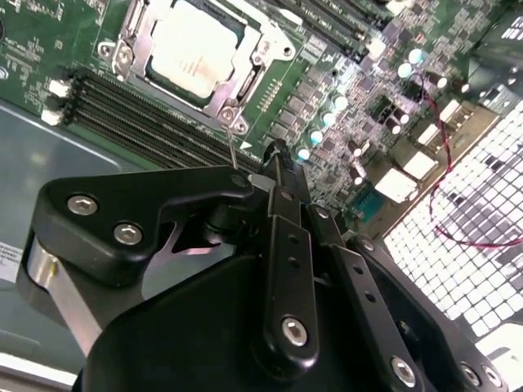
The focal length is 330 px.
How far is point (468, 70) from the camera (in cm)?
20.1
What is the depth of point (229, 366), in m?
0.060
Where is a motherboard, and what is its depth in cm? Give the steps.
Location: (160, 81)
Edge pixels: (30, 112), (468, 112)
Size in the image = 468 - 30 = 438 px
Actual size ~ 28.4 cm
Distance from the camera = focal length * actual size / size in the image = 330 * 28.4 / 438 = 21.4 cm
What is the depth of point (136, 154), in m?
0.229
